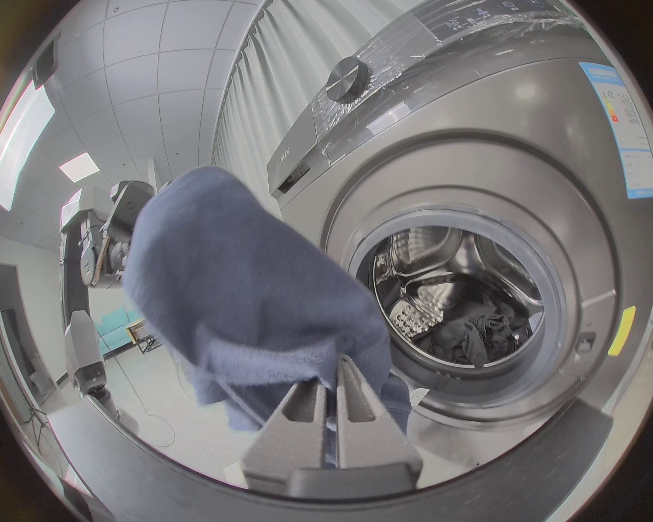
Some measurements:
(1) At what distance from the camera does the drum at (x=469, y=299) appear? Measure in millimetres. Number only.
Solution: 394
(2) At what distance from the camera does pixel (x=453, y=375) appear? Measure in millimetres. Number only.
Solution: 251
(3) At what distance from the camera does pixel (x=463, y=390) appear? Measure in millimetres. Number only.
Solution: 204
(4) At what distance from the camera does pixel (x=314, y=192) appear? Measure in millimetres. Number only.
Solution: 282
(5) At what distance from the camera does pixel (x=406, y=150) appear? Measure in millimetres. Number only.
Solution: 153
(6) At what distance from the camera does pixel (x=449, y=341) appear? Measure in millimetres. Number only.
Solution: 323
